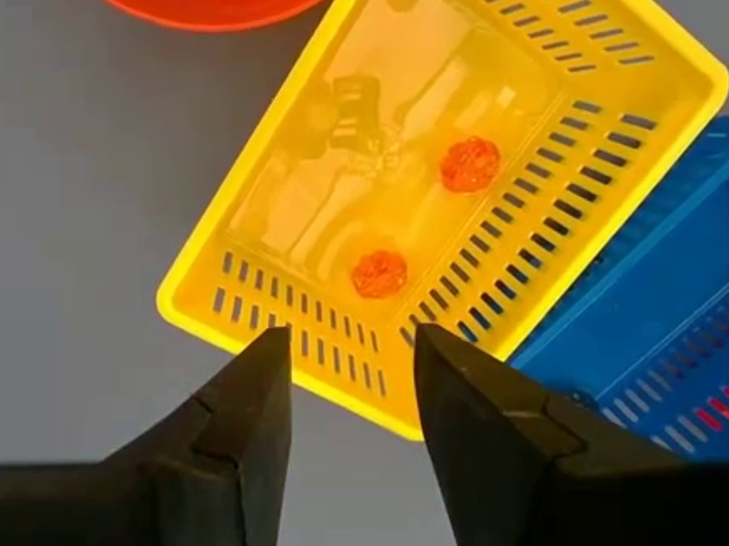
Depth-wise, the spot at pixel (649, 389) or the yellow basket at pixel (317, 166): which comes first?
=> yellow basket at pixel (317, 166)
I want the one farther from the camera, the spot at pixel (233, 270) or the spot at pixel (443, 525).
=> spot at pixel (443, 525)
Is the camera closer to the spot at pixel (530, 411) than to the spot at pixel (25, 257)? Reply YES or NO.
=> YES
